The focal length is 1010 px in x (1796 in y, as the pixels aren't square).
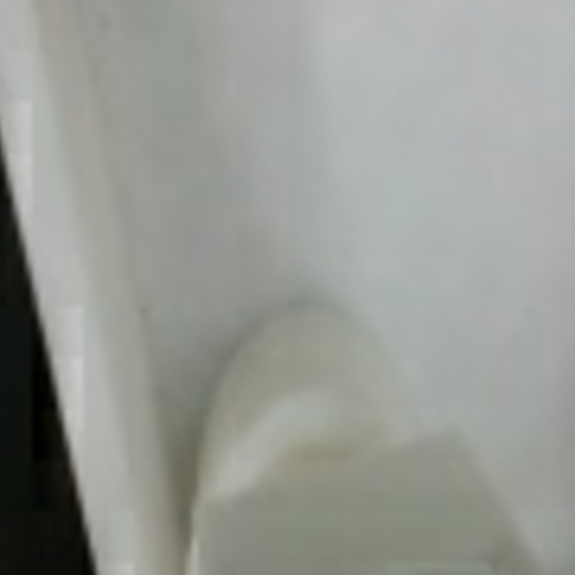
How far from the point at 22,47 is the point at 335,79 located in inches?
1.80

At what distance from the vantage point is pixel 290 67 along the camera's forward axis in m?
0.143

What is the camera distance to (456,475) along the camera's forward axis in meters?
0.110

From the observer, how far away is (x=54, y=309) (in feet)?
0.394

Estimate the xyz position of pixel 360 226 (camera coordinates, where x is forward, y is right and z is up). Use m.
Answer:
(0.146, 0.011, 0.005)

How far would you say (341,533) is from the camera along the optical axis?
10.5 cm

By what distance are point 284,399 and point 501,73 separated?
0.044 m

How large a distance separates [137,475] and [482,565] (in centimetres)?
4.8

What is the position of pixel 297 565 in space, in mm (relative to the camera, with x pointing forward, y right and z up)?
(102, 1, -16)

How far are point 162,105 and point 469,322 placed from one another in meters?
0.048

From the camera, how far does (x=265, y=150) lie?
14.5cm

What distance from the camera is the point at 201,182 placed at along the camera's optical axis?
0.145 m

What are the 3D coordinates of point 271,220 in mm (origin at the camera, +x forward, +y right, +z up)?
(146, -2, 5)

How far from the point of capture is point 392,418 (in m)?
0.130

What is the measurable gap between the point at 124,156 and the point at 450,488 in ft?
0.191

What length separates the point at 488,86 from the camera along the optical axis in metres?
0.144

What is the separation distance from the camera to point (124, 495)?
12.3cm

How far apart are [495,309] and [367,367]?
0.080 ft
